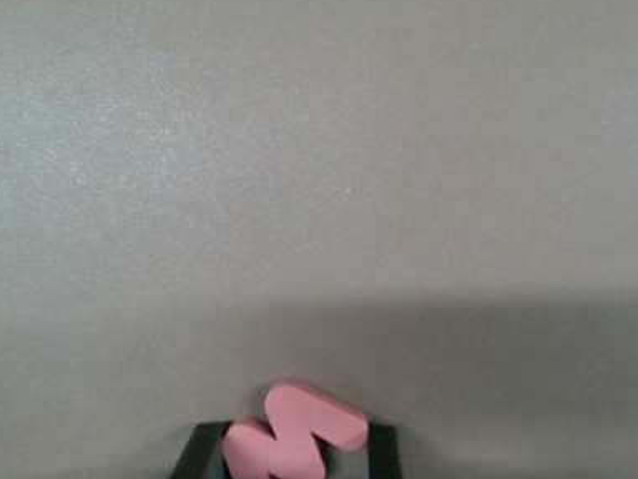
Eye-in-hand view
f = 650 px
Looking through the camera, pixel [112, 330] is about 16.4 centimeters away.
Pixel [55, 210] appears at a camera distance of 16.5 centimeters.
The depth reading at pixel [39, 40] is 16.6 centimeters.
